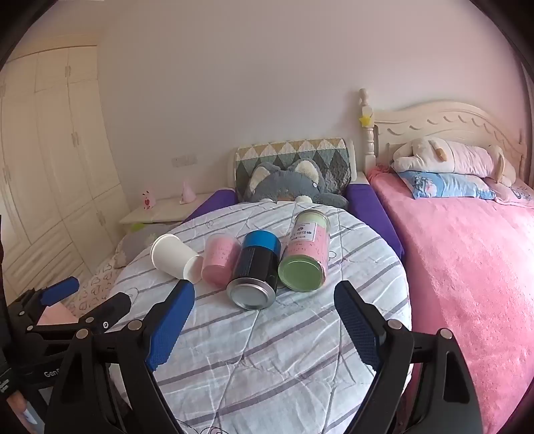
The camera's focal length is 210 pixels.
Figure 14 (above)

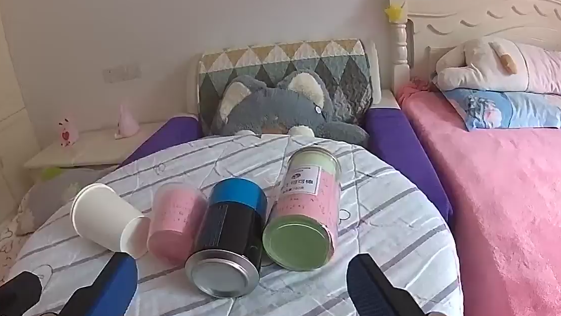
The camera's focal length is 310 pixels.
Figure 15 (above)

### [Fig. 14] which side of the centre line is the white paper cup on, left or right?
Left

